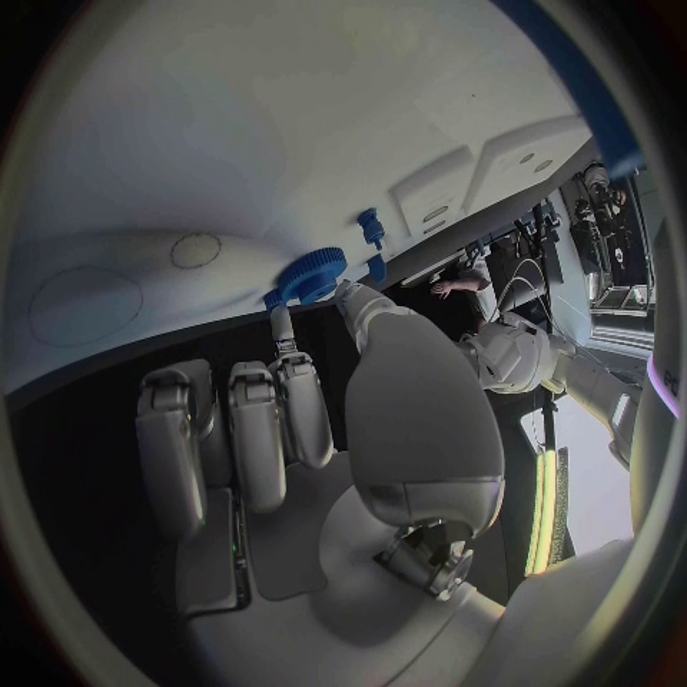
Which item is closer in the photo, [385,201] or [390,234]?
[385,201]

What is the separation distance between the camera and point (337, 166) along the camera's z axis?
2.55 inches

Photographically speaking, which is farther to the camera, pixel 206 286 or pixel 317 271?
pixel 317 271

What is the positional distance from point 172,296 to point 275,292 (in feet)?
0.293

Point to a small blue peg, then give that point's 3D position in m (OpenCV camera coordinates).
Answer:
(371, 228), at (0.021, -0.059, 0.114)

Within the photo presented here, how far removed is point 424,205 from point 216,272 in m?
0.137

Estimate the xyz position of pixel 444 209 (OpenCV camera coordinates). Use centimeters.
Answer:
(8.9, -9.0, 13.3)

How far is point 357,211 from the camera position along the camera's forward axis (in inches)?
4.24

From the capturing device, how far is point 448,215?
15.1cm

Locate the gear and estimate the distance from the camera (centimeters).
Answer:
(309,274), 13.8 centimeters

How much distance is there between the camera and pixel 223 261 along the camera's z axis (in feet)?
0.286

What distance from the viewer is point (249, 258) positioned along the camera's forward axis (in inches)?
3.91

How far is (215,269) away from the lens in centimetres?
8.9

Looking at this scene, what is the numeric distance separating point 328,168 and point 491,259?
148.0 centimetres

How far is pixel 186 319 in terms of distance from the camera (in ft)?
0.387

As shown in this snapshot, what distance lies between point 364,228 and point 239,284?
0.292 ft

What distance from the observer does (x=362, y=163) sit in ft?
0.227

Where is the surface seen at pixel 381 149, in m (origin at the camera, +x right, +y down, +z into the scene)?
(0.018, -0.064, 0.064)

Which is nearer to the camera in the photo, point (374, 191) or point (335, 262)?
point (374, 191)
